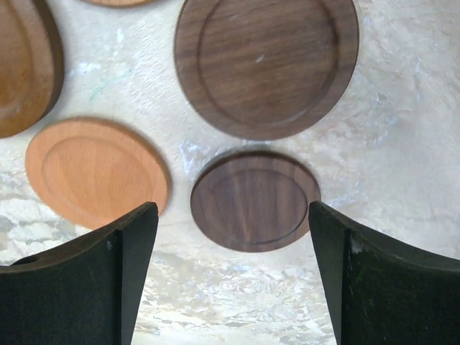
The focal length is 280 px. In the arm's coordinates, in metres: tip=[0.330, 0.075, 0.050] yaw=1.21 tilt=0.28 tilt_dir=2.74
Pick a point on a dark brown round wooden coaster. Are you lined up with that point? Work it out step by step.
Dark brown round wooden coaster: at (251, 199)
Where the gripper would land: (232, 171)
Gap right in the image: about 0.013 m
Gap up in the image: about -0.024 m
Image right, in the arm's axes = (cos(yaw), sin(yaw)) = (cos(1.21), sin(1.21)) = (0.353, 0.936)
Image up, in the arm's axes = (-sin(yaw), cos(yaw)) = (-0.936, 0.353)
Move = gap right * image right + gap up * image up = 0.013 * (0.353, 0.936) + (-0.024) * (-0.936, 0.353) = (0.027, 0.004) m
New position = tip + move = (0.330, 0.075) + (0.027, 0.004) = (0.357, 0.079) m
Length of the move = sqrt(0.027^2 + 0.004^2) = 0.027 m
Lined up (within 0.02 m)? 0.027 >= 0.02, so no
